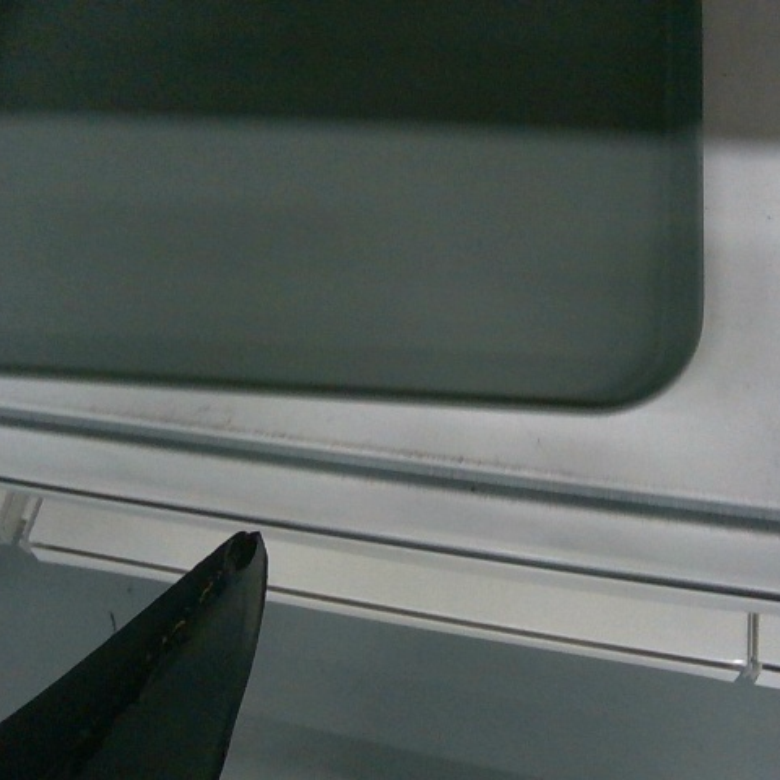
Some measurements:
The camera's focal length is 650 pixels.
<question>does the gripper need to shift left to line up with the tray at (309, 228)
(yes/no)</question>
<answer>Yes</answer>
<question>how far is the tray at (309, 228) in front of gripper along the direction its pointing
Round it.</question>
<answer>Roughly 6 inches</answer>
